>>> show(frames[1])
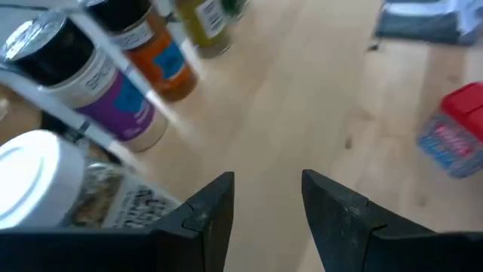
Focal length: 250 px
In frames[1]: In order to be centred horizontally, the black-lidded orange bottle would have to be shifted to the right.
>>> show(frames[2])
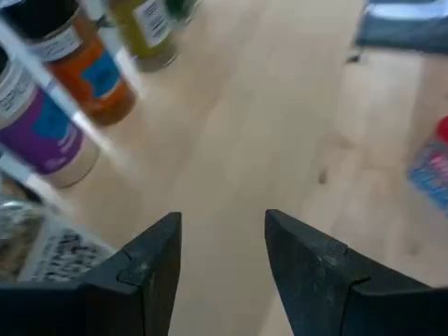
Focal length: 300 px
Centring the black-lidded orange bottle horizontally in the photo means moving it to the right.
